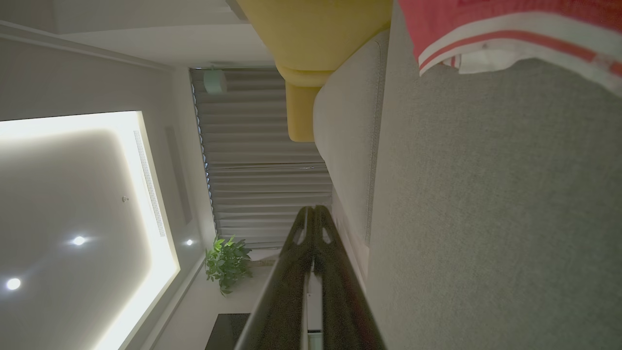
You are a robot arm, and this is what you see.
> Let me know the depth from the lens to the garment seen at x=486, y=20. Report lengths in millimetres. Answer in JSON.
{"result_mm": 114}
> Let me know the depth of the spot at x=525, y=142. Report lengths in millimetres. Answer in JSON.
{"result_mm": 126}
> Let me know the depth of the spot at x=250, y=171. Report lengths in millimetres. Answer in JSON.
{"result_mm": 3727}
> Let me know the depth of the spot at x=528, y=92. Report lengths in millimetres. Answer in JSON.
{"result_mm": 123}
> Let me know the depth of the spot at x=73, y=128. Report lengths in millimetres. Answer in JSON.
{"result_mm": 1931}
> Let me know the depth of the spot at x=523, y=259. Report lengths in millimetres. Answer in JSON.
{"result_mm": 128}
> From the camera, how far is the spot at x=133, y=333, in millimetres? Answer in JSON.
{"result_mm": 2485}
